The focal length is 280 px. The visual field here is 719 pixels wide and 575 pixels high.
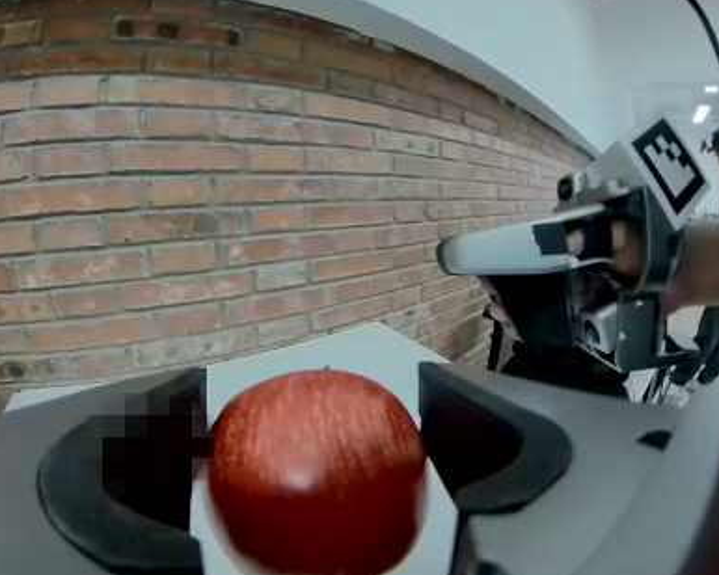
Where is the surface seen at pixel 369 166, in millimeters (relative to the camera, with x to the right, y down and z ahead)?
(28, -271, 597)

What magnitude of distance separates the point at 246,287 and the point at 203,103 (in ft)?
1.123

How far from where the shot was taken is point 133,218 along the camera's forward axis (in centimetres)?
34.9

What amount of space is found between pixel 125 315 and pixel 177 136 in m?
0.316

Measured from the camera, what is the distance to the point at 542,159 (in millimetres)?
1208

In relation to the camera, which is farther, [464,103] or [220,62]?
[464,103]

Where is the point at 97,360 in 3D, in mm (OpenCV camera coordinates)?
(-440, 145, 364)

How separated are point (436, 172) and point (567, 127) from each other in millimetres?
1002

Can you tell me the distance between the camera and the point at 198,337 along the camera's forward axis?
46.8cm

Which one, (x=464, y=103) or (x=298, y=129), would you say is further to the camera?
(x=464, y=103)

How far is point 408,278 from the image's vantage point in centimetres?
76.4

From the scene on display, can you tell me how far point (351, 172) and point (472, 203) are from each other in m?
0.493

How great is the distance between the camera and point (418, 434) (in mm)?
83

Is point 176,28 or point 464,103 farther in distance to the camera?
point 464,103

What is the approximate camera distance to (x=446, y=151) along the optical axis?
74.2cm

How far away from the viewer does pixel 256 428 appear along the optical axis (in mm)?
67

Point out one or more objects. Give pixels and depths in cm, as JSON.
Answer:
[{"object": "rough red brick wall", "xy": [189, 179], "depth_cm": 38.6}]

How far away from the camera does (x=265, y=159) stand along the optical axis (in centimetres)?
45.5
